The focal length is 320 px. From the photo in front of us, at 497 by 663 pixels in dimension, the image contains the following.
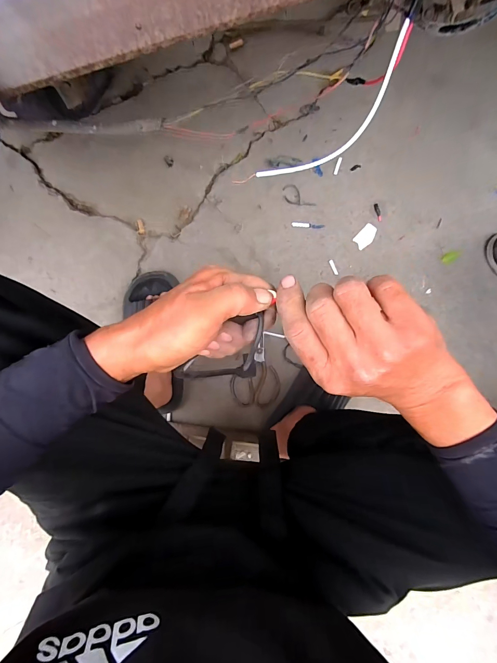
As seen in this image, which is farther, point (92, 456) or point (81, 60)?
point (92, 456)

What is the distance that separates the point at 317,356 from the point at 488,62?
37.12 inches

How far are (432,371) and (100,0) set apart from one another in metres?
0.337

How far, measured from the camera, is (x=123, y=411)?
34.7cm

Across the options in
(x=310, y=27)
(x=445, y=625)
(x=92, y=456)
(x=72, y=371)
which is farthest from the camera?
(x=445, y=625)

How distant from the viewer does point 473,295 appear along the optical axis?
737 mm

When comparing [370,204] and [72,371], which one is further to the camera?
[370,204]

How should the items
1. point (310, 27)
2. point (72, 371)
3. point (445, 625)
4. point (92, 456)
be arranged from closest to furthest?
point (72, 371)
point (92, 456)
point (310, 27)
point (445, 625)

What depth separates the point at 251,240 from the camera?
2.291ft

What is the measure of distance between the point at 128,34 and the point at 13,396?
268 millimetres

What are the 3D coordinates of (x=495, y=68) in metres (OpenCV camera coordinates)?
(0.568, -0.605, 0.731)

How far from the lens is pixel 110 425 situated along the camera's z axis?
0.341m

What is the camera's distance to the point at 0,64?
22.6 centimetres

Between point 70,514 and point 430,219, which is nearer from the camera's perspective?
point 70,514

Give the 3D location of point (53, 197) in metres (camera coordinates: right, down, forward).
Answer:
(-0.403, -0.277, 0.657)

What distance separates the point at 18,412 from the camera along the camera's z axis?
228mm

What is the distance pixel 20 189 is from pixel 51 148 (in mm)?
107

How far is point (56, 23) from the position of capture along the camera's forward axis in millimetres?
215

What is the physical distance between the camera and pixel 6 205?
64.3 cm

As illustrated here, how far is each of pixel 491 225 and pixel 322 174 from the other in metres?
0.414

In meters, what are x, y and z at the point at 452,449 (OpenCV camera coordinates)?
(0.156, 0.090, 0.244)

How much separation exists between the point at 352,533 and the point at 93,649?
0.924 ft

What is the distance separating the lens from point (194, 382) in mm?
700
